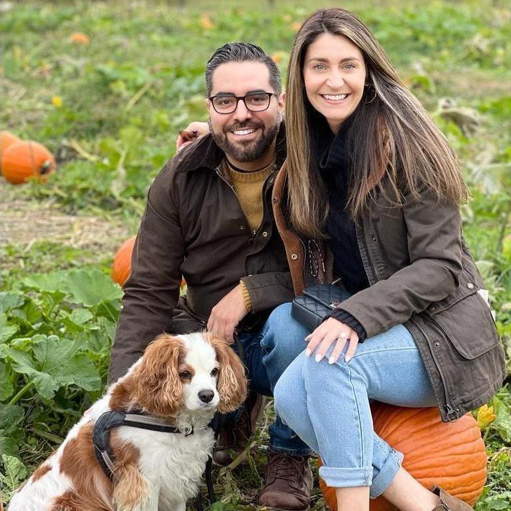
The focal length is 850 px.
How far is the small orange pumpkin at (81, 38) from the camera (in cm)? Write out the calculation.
Opposite edges: (70, 36), (89, 39)
True span ≈ 29.5 cm
Span in the image = √((89 - 70)² + (39 - 36)²) = 19 px
Depth = focal length · true span / span in the image = 850 · 29.5 / 19 = 1319.7 cm
